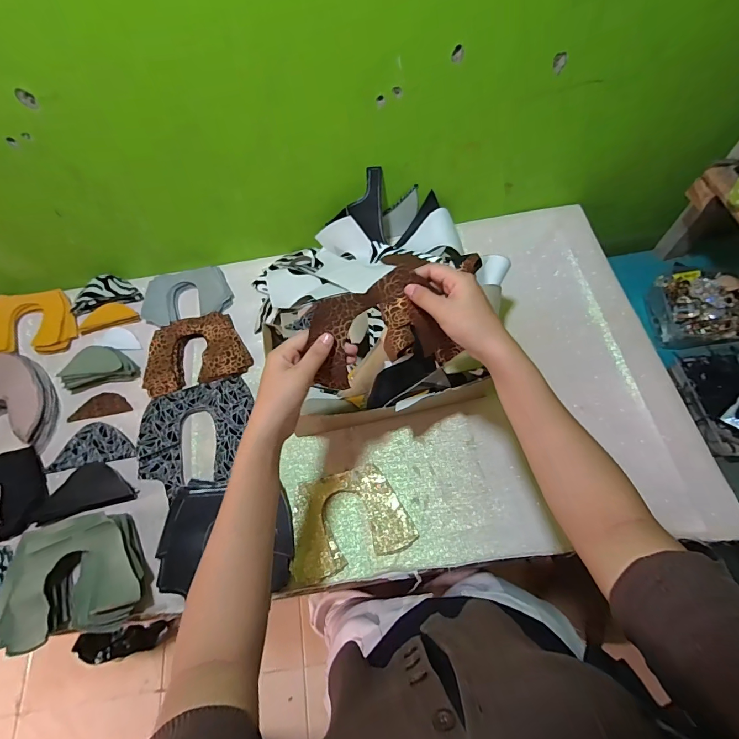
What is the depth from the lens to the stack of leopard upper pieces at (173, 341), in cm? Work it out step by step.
Edge pixels: (142, 387), (252, 357)
Actual size across the line of sight ~ 20.2 cm
Apparent size = sqrt((252 - 142)**2 + (387 - 357)**2) = 114 px
Focal length ~ 400 px
Distance from the camera = focal length * actual size / apparent size = 400 * 20.2 / 114 = 70.9 cm
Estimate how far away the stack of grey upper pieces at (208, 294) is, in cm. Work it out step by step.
Edge pixels: (140, 313), (231, 290)
Actual size across the line of sight ~ 17.9 cm
Apparent size = sqrt((231 - 140)**2 + (313 - 290)**2) = 94 px
Distance from the camera = focal length * actual size / apparent size = 400 * 17.9 / 94 = 76.2 cm
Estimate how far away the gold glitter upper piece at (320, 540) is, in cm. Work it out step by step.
Edge pixels: (292, 582), (417, 530)
Actual size across the line of sight ~ 19.5 cm
Apparent size = sqrt((417 - 292)**2 + (582 - 530)**2) = 135 px
Distance from the camera = focal length * actual size / apparent size = 400 * 19.5 / 135 = 57.8 cm
